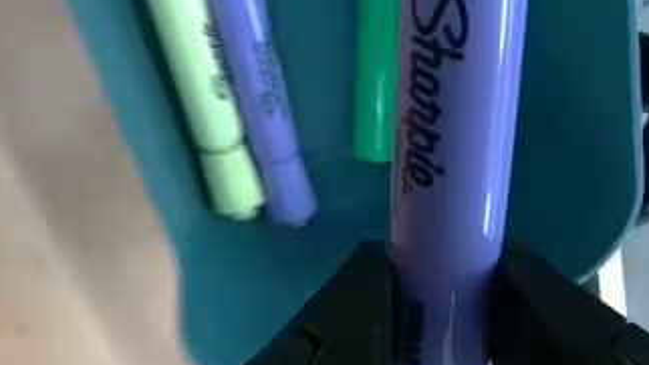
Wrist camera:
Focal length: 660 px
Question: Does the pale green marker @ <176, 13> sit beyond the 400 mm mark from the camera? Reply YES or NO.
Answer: NO

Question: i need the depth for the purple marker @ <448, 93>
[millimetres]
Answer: The camera is separated from the purple marker @ <448, 93> by 79 mm.

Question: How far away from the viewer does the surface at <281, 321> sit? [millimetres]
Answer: The distance between the camera and the surface at <281, 321> comes out to 215 mm.

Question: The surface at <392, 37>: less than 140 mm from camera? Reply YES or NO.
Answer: NO

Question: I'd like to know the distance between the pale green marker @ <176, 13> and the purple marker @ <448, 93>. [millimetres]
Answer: Going straight from the pale green marker @ <176, 13> to the purple marker @ <448, 93> covers 145 mm.

